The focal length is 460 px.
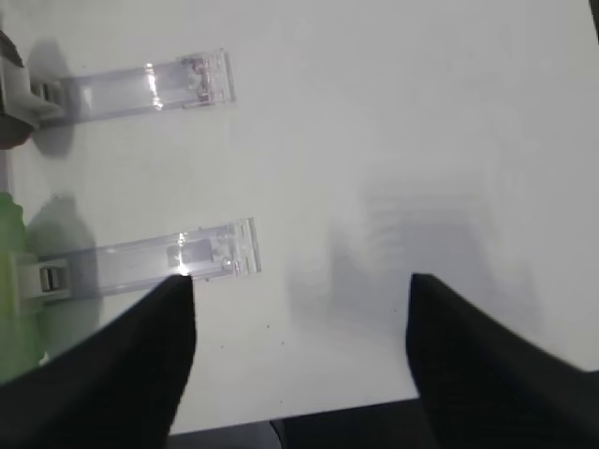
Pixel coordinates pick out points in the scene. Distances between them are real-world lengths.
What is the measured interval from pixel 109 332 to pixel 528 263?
0.305 meters

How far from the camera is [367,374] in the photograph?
312 mm

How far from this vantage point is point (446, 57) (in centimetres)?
33.9

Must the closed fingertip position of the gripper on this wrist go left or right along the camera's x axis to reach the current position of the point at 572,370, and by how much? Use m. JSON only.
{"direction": "right", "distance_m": 0.044}

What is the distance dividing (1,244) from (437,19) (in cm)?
32.7

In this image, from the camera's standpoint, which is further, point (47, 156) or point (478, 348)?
point (47, 156)

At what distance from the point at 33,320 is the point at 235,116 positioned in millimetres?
189

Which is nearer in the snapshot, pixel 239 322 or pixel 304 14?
pixel 239 322

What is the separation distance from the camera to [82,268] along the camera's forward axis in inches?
12.58

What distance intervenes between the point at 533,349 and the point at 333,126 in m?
0.267

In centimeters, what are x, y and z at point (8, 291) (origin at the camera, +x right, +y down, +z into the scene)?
(-16.9, 4.7, 26.5)

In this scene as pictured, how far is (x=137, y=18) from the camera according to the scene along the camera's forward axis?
342mm

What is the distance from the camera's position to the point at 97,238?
1.060 ft

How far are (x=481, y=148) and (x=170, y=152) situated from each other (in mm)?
225

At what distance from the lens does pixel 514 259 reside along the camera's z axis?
1.059 feet

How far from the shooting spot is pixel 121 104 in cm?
33.5

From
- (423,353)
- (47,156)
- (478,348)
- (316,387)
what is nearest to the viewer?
(478,348)

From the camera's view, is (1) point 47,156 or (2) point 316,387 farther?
(1) point 47,156

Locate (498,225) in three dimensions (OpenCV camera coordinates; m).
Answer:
(0.139, 0.011, 0.326)

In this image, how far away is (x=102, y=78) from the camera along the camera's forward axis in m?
0.337

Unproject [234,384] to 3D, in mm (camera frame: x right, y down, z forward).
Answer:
(-46, 118, 310)

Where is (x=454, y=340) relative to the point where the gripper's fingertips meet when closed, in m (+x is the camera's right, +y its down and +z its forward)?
(0.030, 0.001, -0.032)

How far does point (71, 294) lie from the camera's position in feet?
1.038

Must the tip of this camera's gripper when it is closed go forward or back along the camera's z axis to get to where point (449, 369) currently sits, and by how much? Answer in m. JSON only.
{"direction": "back", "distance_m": 0.029}

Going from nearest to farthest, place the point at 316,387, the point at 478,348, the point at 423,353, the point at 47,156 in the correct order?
1. the point at 478,348
2. the point at 423,353
3. the point at 316,387
4. the point at 47,156

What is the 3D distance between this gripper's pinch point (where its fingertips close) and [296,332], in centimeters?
20.2
